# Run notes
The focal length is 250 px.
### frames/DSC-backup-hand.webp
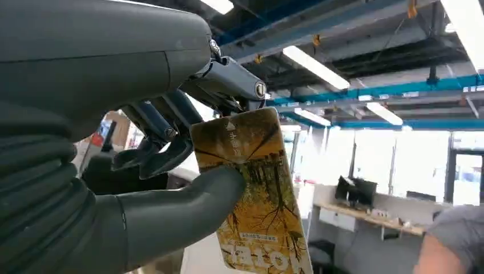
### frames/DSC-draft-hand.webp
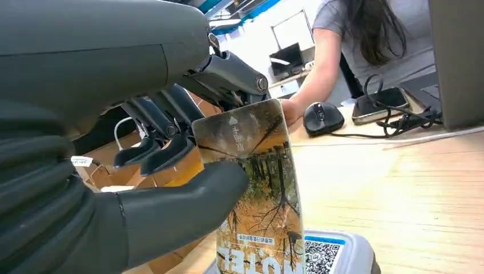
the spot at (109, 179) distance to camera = 33.0 cm
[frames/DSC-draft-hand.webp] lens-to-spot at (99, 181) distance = 32.1 cm
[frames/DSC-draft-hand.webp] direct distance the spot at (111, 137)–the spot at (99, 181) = 47.8 cm
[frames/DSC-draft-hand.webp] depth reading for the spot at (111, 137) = 74.2 cm
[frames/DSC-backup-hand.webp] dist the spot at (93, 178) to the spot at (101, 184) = 2.4 cm
